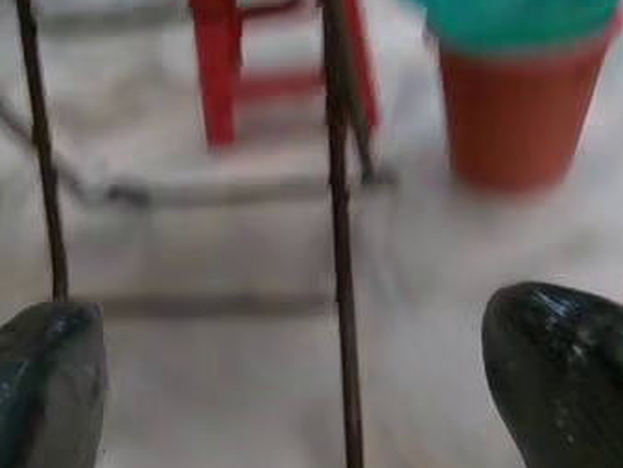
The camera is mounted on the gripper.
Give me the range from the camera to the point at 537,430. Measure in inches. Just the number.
3.5
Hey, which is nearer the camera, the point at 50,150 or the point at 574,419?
point at 574,419
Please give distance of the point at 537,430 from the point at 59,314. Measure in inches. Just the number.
2.2
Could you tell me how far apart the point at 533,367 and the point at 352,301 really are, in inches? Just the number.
33.8
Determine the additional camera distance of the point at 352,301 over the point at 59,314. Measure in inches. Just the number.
34.0
